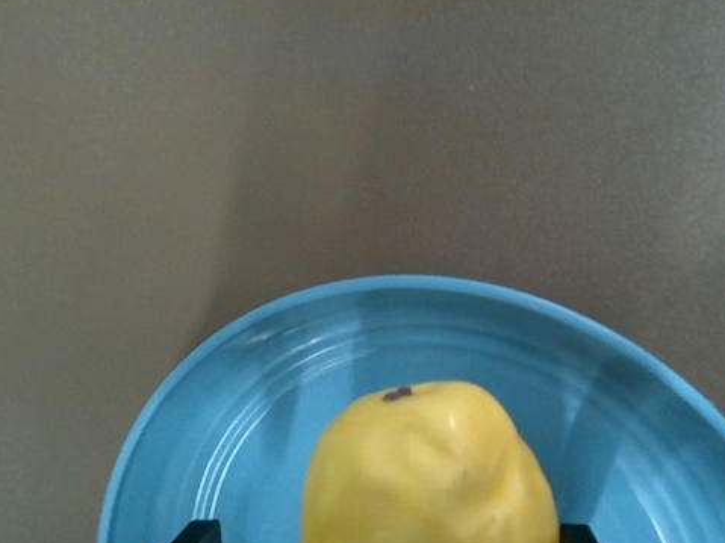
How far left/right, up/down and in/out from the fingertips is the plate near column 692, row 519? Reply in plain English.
The displacement from the fingertips to the plate near column 692, row 519 in the end-effector frame is 7.4 cm to the right, 1.4 cm up and 1.9 cm back.
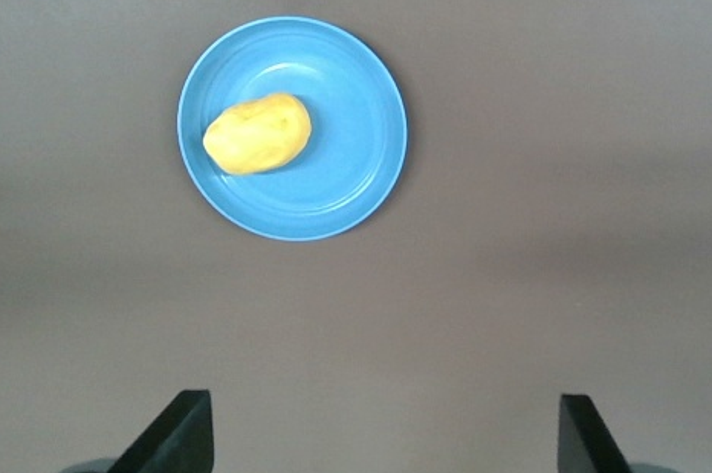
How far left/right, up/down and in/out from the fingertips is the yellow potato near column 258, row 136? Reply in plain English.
The displacement from the fingertips to the yellow potato near column 258, row 136 in the end-effector frame is 12.7 cm to the left, 6.8 cm up and 33.4 cm forward.
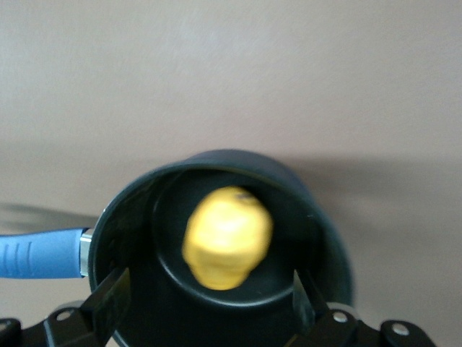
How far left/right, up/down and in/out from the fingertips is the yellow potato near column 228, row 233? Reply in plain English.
The displacement from the fingertips to the yellow potato near column 228, row 233 in the end-effector frame is 0.8 cm to the right, 1.4 cm up and 3.7 cm forward.
